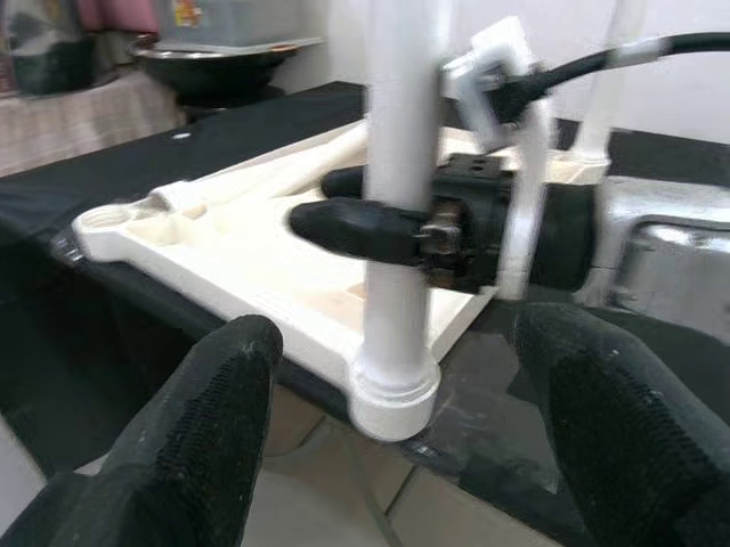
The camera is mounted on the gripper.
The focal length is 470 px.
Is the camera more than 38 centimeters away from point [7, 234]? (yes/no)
Yes.
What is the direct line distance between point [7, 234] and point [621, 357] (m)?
About 0.632 meters, straight-line.
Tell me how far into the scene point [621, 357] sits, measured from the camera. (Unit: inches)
It's about 2.8 inches away.
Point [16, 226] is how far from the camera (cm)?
Looks like 50.7 centimeters.
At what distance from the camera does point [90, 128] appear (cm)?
98.2 centimeters.
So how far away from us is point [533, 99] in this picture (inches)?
6.2 inches, roughly.
